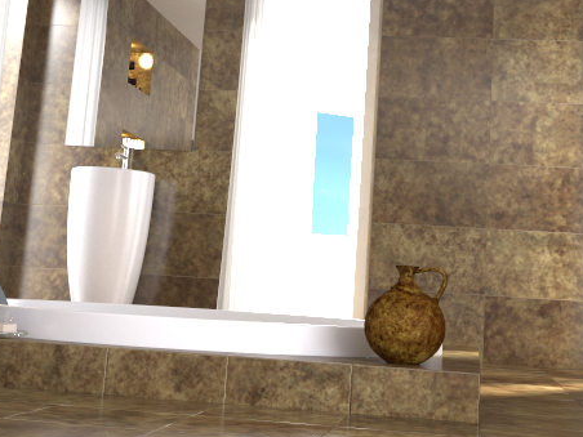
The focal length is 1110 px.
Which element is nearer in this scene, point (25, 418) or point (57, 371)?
point (25, 418)

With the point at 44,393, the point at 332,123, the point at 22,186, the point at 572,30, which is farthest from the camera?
the point at 332,123

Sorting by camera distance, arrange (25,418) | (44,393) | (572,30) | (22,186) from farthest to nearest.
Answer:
(22,186) > (572,30) > (44,393) > (25,418)

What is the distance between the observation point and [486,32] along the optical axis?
245 inches

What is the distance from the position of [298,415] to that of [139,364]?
1.64 ft

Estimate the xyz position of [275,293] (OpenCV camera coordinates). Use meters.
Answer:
(-0.09, 0.40, 6.27)

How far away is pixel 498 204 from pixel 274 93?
1.41 meters

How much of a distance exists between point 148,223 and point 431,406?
138 inches

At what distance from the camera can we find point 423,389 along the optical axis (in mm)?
2989

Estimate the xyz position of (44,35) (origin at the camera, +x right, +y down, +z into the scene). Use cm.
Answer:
(-148, -110, 665)

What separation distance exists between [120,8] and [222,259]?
162cm

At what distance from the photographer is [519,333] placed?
6.09 meters

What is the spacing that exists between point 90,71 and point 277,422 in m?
4.26

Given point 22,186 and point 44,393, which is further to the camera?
point 22,186

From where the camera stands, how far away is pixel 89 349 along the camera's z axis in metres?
3.14

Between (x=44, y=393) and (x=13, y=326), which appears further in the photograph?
(x=13, y=326)

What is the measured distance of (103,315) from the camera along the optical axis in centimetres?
327

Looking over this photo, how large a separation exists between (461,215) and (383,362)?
3.10 m

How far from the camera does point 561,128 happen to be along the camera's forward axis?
6132mm

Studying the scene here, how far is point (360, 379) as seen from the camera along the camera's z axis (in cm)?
302

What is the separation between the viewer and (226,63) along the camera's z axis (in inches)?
255

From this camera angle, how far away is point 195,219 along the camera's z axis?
6422 millimetres

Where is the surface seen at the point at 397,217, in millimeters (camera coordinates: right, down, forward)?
(592, -14, 6238)
